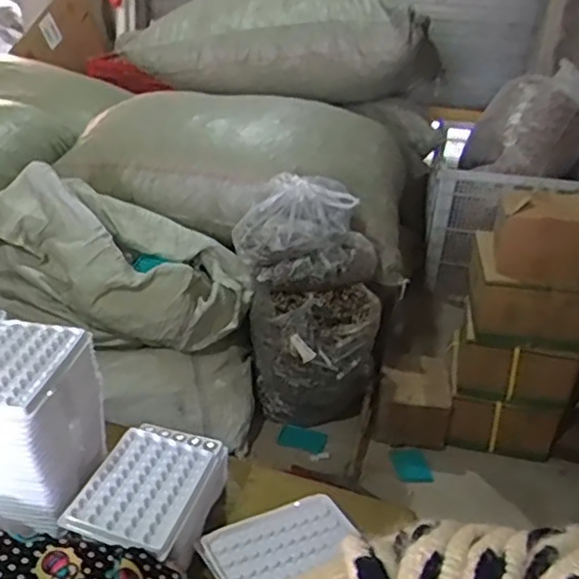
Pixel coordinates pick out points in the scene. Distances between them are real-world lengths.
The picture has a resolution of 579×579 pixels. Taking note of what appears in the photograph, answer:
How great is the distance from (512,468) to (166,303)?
1085 mm

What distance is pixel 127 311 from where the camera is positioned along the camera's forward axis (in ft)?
5.54

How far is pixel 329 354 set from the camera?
1.71m

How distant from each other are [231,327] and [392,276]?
21.72 inches

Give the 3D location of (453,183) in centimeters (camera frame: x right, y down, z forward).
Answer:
(68.0, -43.8, 284.9)

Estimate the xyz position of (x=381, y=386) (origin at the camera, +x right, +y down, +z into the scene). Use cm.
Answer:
(26.8, 28.6, 194.0)

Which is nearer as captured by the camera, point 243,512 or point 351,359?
point 243,512

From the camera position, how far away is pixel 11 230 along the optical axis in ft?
5.60

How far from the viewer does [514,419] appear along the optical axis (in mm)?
1864

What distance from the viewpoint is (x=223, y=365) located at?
72.55 inches

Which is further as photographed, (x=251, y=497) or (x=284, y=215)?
(x=284, y=215)

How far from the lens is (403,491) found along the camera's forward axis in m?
1.76

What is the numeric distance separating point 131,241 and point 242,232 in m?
0.41

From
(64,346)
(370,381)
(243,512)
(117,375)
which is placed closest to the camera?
(64,346)

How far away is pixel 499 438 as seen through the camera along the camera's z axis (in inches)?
75.25

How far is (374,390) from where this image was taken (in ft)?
6.41

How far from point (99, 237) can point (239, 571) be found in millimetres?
1337

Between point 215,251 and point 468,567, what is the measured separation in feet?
5.70

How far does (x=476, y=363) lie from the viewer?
1817mm

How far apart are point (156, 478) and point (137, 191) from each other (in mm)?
1690

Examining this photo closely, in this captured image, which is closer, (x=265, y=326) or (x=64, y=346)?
(x=64, y=346)

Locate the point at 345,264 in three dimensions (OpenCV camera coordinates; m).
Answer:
(0.148, -0.065, 1.804)

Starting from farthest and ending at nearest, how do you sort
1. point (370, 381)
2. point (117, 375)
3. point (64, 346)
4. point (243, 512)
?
point (370, 381), point (117, 375), point (243, 512), point (64, 346)
